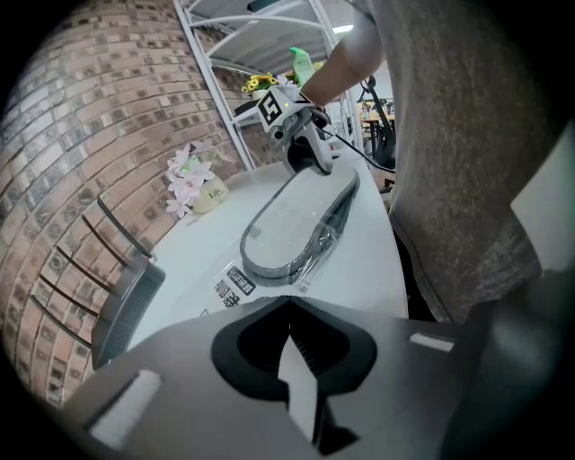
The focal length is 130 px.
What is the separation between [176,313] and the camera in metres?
0.142

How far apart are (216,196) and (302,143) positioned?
0.946 ft

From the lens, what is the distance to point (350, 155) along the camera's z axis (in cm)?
35.7

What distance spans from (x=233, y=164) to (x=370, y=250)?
76.7 centimetres

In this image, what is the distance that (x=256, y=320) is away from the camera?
0.068m

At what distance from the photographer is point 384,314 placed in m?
0.084

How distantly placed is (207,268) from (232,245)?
55 millimetres

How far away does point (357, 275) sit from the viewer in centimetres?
11.7

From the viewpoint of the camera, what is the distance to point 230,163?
0.660 m

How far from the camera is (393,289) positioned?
9.4cm

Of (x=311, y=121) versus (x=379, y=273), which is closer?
(x=379, y=273)

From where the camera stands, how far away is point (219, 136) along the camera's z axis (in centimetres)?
57.7

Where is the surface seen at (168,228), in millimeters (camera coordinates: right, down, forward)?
(-426, 3, 394)

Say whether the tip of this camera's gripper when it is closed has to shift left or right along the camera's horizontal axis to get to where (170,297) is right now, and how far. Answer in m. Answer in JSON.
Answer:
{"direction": "left", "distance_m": 0.200}

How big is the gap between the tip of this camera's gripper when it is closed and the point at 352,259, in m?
0.068

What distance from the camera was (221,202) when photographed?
0.393m

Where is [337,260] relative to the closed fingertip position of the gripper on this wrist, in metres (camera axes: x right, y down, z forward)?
(0.046, -0.018, 0.027)

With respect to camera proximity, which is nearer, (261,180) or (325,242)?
(325,242)

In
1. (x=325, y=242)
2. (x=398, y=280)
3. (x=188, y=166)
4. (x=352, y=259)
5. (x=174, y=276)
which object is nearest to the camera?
(x=398, y=280)

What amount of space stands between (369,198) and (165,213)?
597 millimetres

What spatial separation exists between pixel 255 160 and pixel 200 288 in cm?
88.8

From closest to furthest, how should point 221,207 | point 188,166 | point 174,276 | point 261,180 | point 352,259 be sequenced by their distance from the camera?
point 352,259, point 174,276, point 188,166, point 221,207, point 261,180

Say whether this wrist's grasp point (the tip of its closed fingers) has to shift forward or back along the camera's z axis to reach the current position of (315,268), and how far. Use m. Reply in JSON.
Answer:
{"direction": "forward", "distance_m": 0.028}

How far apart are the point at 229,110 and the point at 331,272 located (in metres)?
0.841

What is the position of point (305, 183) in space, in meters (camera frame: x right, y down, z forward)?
(0.031, -0.075, 0.221)

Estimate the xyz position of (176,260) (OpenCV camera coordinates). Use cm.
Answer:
(-23.9, 7.0, 24.0)
